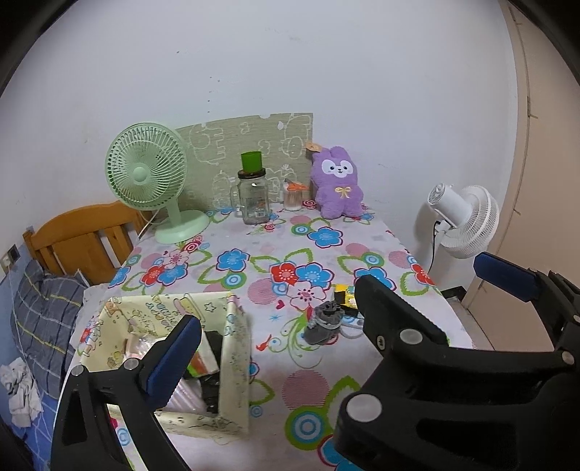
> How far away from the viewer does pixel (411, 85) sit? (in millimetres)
507mm
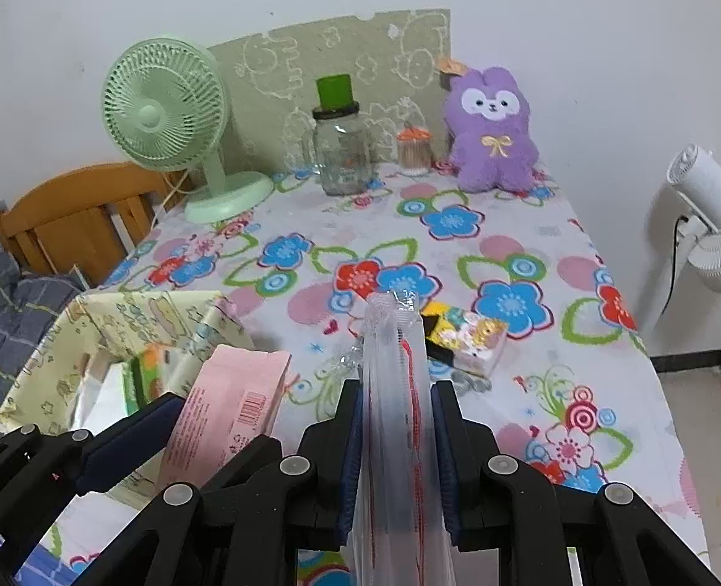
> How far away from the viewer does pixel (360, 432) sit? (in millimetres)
98mm
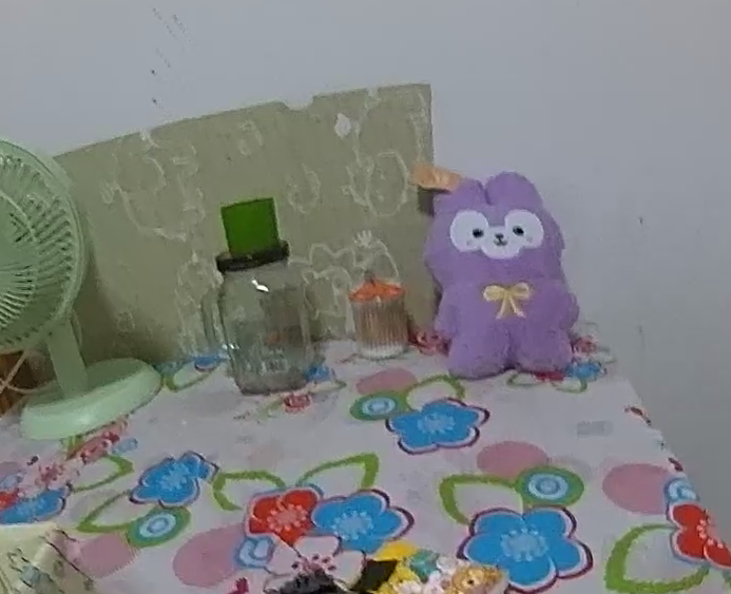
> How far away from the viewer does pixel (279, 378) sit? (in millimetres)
630mm
